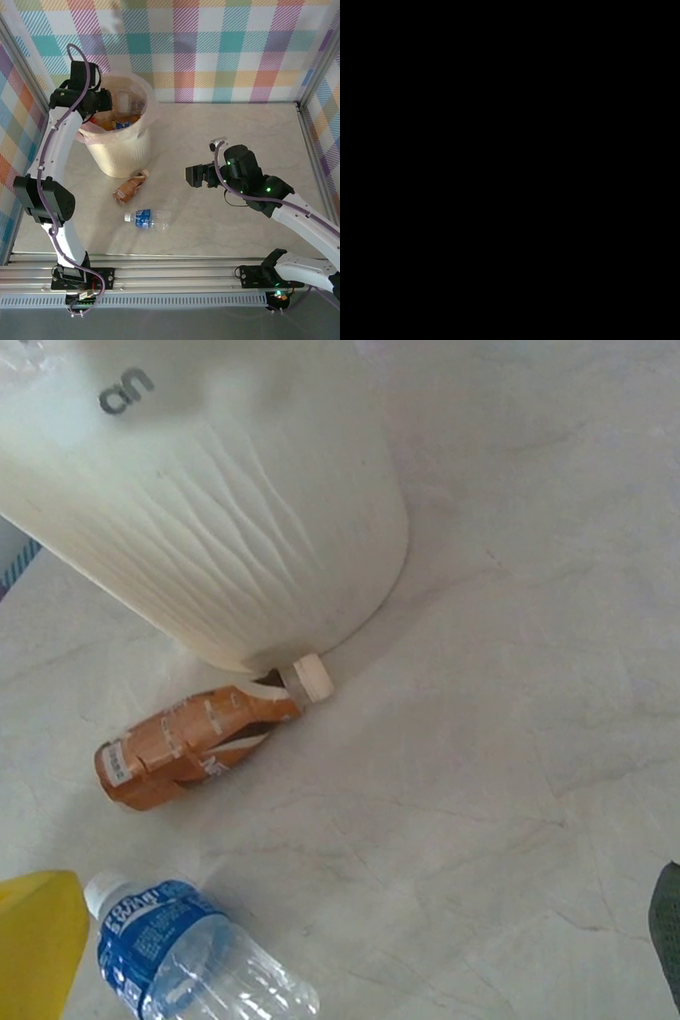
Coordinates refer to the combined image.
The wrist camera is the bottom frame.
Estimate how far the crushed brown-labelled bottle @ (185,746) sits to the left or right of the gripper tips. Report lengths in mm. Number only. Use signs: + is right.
-115
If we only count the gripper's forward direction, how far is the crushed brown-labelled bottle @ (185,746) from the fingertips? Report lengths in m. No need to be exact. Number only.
0.24
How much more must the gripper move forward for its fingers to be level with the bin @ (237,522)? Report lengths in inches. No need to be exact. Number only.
9
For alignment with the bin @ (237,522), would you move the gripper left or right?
left
